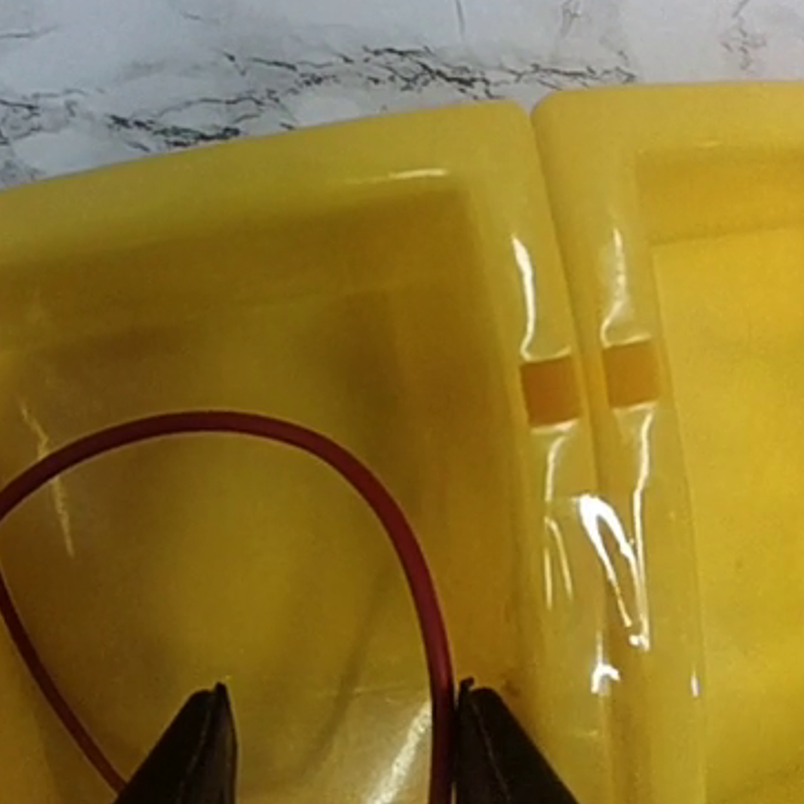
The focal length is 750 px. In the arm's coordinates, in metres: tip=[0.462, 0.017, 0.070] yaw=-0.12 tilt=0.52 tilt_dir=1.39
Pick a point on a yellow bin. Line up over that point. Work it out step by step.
Yellow bin: pixel (645, 532)
Where the gripper would land: (335, 607)
Gap right in the picture ≈ 0.035 m
Gap up in the picture ≈ 0.028 m
Picture right, in the arm's axes = (cos(yaw), sin(yaw)) = (cos(-0.12), sin(-0.12)) = (0.993, -0.120)
Picture up, in the arm's axes = (-sin(yaw), cos(yaw)) = (0.120, 0.993)
Move = gap right × picture right + gap up × picture up = 0.035 × (0.993, -0.120) + 0.028 × (0.120, 0.993) = (0.038, 0.024) m
Goal = tip + move = (0.462, 0.017) + (0.038, 0.024) = (0.500, 0.041) m
Distance to move = √(0.038² + 0.024²) = 0.045 m
Already lined up (within 0.02 m)? 0.045 ≥ 0.02, so no
